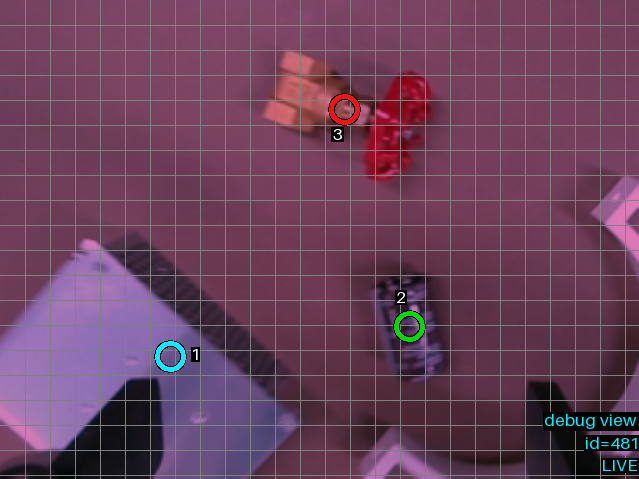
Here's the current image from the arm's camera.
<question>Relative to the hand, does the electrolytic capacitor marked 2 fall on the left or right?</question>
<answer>right</answer>
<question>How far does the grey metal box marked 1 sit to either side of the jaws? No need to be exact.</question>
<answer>9 cm left</answer>
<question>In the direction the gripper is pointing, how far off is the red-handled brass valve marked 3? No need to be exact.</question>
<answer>13 cm</answer>
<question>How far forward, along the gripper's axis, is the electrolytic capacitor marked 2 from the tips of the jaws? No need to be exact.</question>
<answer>13 cm</answer>
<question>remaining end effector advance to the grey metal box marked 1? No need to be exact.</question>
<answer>12 cm</answer>
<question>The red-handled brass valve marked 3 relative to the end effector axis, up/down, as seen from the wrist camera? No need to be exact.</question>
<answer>8 cm up</answer>
